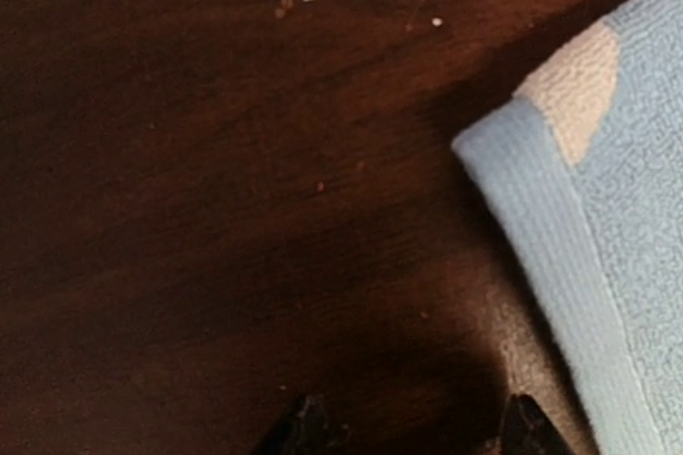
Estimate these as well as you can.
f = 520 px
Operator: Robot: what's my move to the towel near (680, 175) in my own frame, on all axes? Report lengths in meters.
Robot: Right by 0.053 m / up by 0.043 m / forward by 0.022 m
